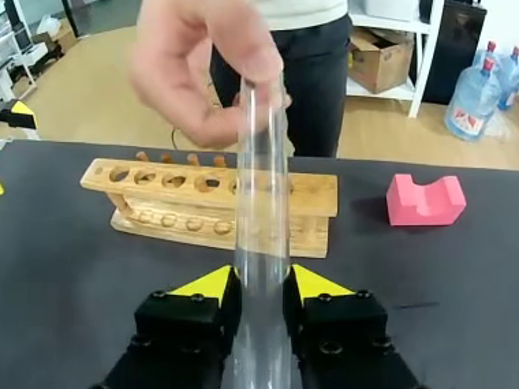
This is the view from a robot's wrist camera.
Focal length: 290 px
**Question:** Is pixel (410, 351) nearer to the camera than the test tube located at (261, 200), or the other way round?
**Answer:** the test tube located at (261, 200)

**Question:** What distance separates pixel (136, 216) from the camera?
**Answer:** about 30.2 centimetres

**Question:** So how far away from us is pixel (345, 280) in this picture?
**Answer:** about 25.7 centimetres

**Question:** hey which is further back, pixel (51, 334) or pixel (374, 14)
**Answer:** pixel (374, 14)

